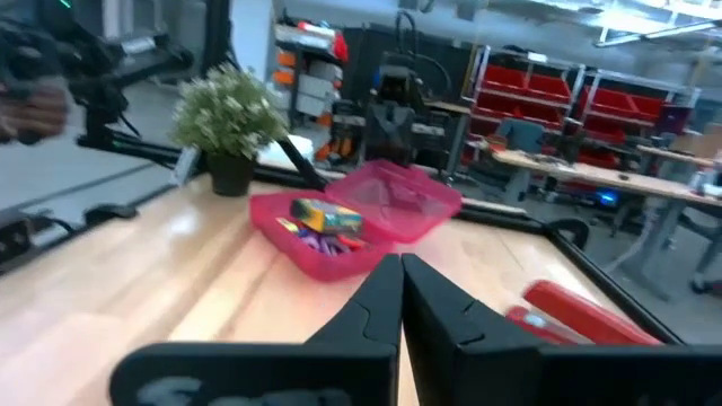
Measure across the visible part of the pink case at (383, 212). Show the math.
Actual size ≈ 29.2 cm
Edges: (274, 244), (456, 192)
Apparent size = √((456 − 274)² + (244 − 192)²) = 189 px
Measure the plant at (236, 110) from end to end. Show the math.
Actual size ≈ 15.9 cm
Edges: (179, 104), (282, 116)
Apparent size = √((282 − 179)² + (116 − 104)²) = 104 px
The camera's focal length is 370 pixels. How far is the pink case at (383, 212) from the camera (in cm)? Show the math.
Distance = focal length × actual size / apparent size = 370 × 29.2 / 189 = 57.2 cm
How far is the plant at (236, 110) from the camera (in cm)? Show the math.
Distance = focal length × actual size / apparent size = 370 × 15.9 / 104 = 56.6 cm
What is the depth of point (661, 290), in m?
2.650
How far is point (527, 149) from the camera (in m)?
3.367
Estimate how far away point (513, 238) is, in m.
0.718
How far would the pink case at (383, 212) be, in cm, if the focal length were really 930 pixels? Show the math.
Distance = focal length × actual size / apparent size = 930 × 29.2 / 189 = 143.7 cm
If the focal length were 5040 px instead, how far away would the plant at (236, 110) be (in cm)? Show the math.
Distance = focal length × actual size / apparent size = 5040 × 15.9 / 104 = 770.5 cm
